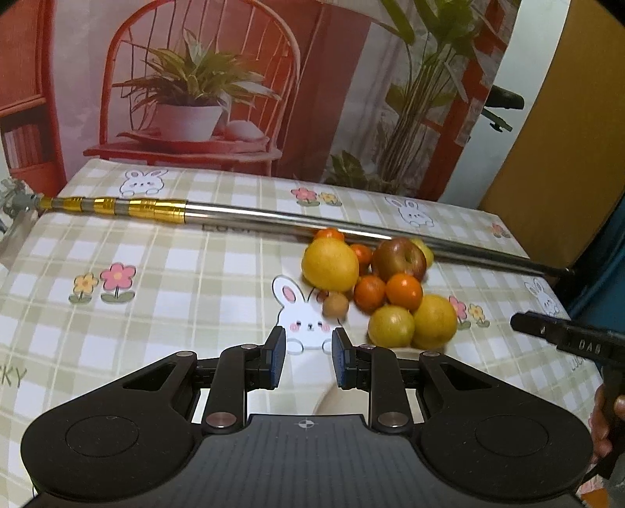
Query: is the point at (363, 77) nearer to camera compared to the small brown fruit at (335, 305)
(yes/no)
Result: no
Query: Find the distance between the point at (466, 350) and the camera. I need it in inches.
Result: 12.1 inches
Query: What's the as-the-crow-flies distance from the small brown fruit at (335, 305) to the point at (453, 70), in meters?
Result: 0.652 meters
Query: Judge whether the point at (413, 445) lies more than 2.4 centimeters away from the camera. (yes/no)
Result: yes
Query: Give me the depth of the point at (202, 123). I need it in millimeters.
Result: 536 millimeters
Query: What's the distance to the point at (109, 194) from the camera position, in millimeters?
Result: 351 millimeters
